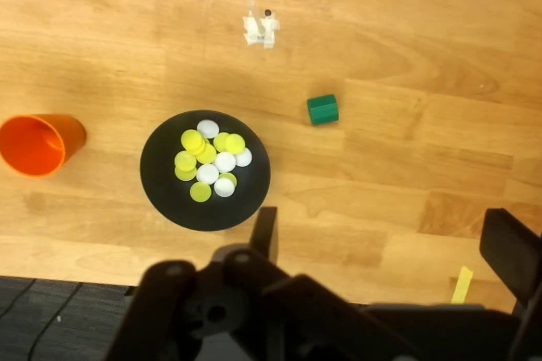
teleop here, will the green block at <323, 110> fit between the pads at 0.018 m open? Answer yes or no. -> No
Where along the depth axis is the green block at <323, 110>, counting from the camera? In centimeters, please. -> 52.4
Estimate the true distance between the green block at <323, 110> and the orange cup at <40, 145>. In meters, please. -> 0.386
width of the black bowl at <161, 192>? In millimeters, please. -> 171
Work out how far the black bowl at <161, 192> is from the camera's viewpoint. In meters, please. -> 0.532
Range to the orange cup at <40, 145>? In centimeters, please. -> 51.6
